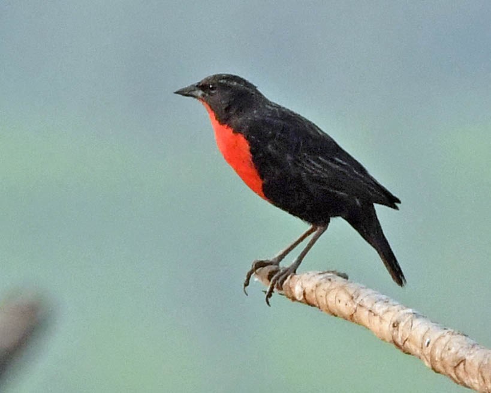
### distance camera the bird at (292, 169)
~69.7 cm

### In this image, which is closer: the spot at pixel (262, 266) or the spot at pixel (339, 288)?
the spot at pixel (339, 288)

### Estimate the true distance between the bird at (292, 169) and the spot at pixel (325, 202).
~2.7 cm

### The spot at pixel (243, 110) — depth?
~70.6 cm

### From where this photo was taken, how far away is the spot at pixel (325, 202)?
~70.3 cm

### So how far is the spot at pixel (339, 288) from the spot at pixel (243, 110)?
~12.7 cm

